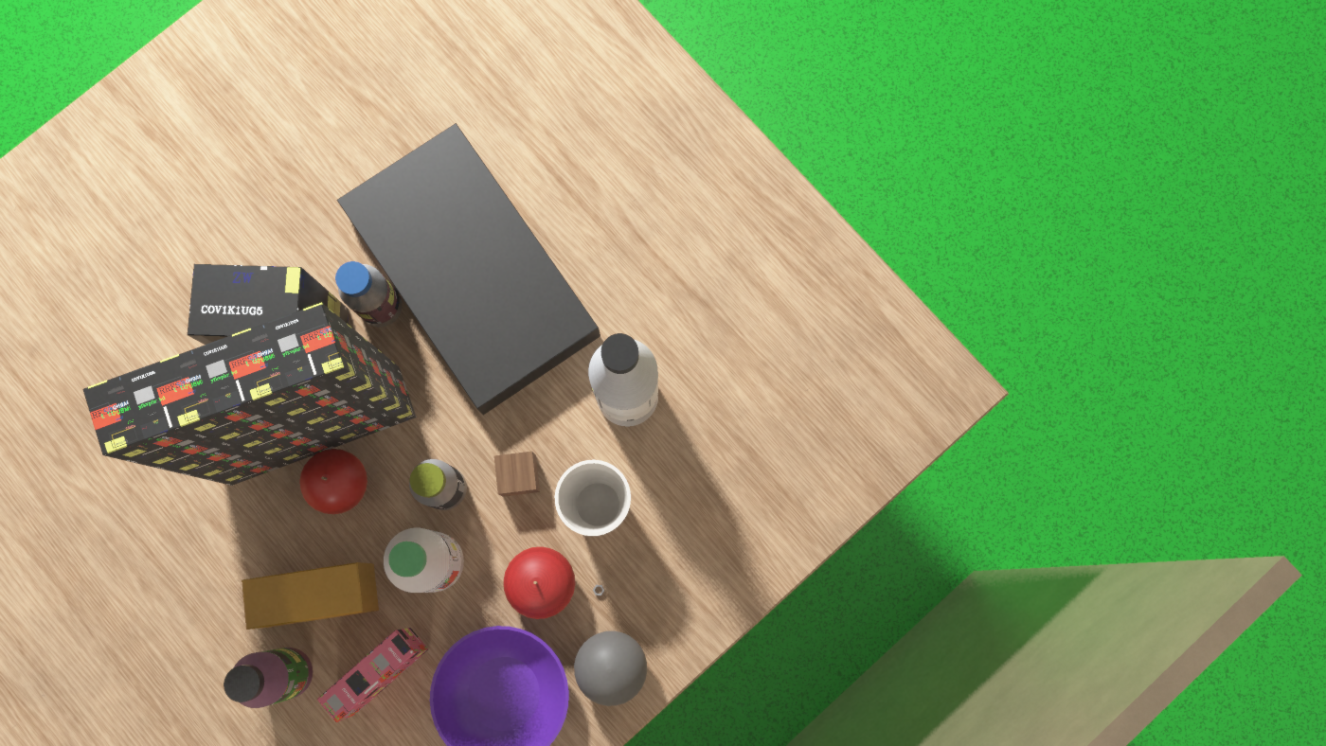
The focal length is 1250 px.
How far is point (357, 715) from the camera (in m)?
1.163
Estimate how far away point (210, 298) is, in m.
1.060
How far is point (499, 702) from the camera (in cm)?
116.1
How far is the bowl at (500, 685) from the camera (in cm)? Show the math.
Actual size: about 12.4 cm
Edge pixels: (431, 685), (567, 685)
Apparent size = 567 - 431 = 136 px
Depth = focal length * actual size / apparent size = 1250 * 12.4 / 136 = 114.0 cm
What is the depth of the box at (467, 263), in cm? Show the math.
Actual size: about 25.4 cm
Edge pixels: (398, 160), (542, 375)
Apparent size = sqrt((542 - 398)^2 + (375 - 160)^2) = 259 px
Depth = focal length * actual size / apparent size = 1250 * 25.4 / 259 = 122.6 cm
